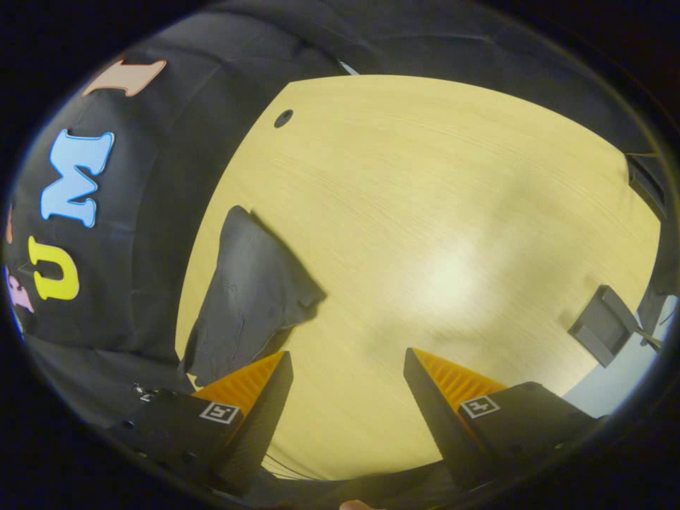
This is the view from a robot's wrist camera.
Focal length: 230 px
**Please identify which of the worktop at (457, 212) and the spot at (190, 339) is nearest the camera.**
worktop at (457, 212)

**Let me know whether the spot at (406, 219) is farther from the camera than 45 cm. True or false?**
False.

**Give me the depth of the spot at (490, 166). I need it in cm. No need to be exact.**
16

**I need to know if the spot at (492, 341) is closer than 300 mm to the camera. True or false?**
True.

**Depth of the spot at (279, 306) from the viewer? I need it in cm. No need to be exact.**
24

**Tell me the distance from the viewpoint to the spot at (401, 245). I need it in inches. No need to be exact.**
8

